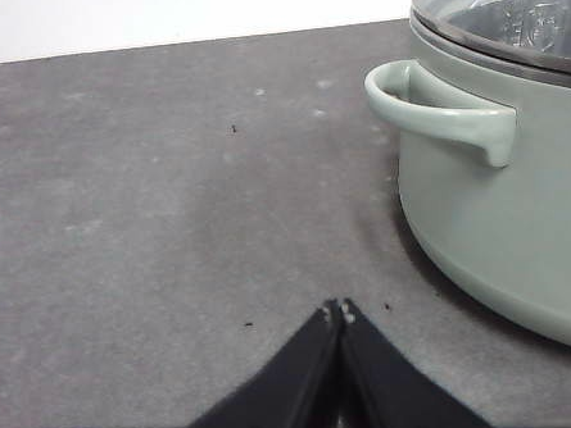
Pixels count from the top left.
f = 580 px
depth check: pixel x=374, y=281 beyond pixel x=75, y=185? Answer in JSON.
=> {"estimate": false}
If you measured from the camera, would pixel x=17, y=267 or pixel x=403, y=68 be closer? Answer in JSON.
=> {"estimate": "pixel x=403, y=68"}
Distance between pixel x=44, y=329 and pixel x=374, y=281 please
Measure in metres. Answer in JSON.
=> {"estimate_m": 0.176}
